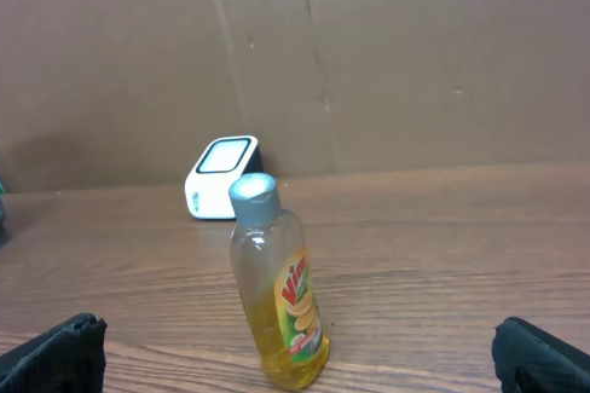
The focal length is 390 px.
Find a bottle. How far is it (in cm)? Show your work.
Position in the image: (270, 260)
Opposite edges: (239, 290), (309, 273)
Span in pixels = sqrt((309 - 239)^2 + (290 - 273)^2) = 72 px
Actual span: about 4.9 cm
Depth = focal length * actual span / span in pixels = 390 * 4.9 / 72 = 26.5 cm
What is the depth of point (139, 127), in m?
0.722
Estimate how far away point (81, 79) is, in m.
0.711
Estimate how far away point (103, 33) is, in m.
0.656
